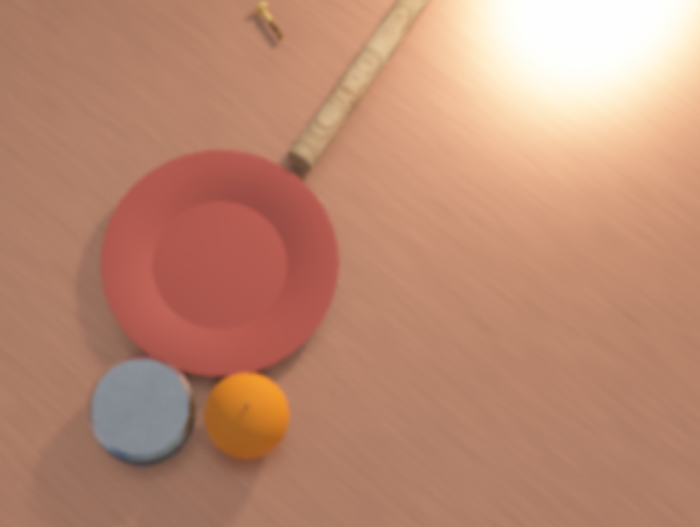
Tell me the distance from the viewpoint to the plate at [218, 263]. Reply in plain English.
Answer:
About 1.073 m.
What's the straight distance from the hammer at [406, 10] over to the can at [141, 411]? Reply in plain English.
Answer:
Estimated: 0.420 m.
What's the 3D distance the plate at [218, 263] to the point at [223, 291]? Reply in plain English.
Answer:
~0.025 m
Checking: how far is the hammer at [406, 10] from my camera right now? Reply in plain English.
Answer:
Close to 1.136 m.
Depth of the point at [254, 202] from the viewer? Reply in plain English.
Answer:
Approximately 1.090 m.
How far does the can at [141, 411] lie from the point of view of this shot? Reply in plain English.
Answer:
0.997 m, roughly.
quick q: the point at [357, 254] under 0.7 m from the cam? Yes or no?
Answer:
No.
